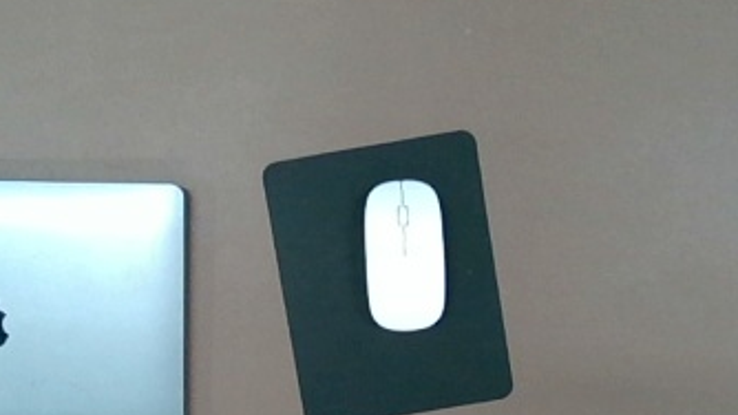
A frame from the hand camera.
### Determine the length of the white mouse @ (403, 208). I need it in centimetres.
11.2 cm

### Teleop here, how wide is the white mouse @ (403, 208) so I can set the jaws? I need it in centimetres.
5.8 cm

